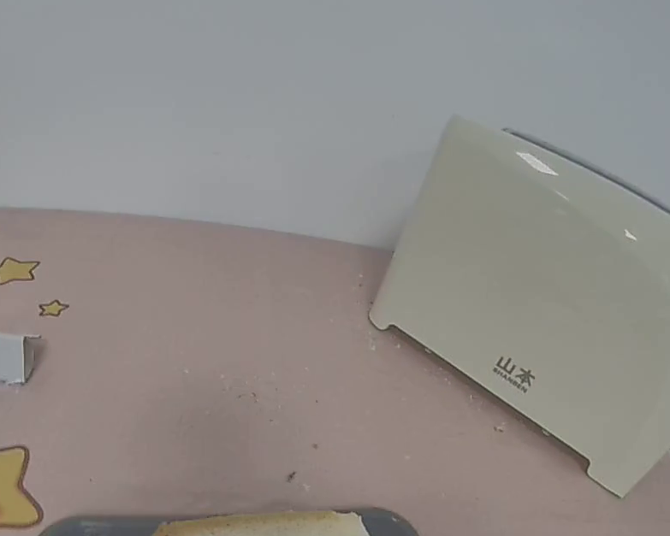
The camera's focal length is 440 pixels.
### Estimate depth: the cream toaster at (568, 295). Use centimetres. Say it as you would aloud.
Twenty-six centimetres

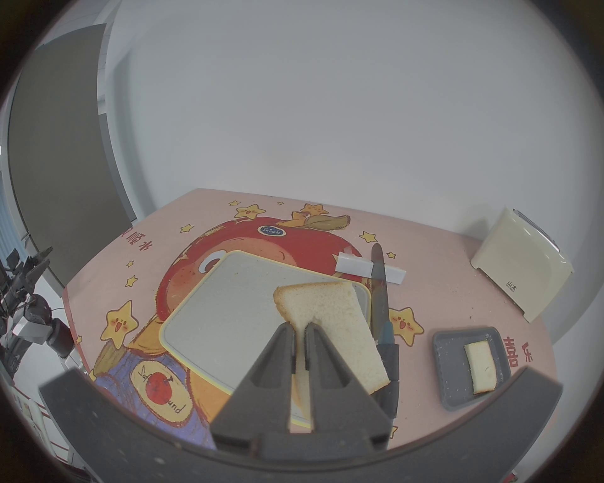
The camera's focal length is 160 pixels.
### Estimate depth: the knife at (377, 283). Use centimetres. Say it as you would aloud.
Twenty-one centimetres

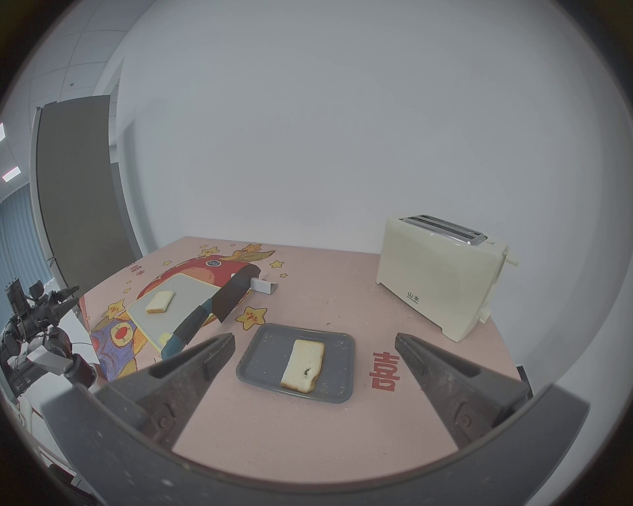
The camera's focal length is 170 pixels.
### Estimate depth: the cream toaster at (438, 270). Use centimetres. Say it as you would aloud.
Twenty-four centimetres

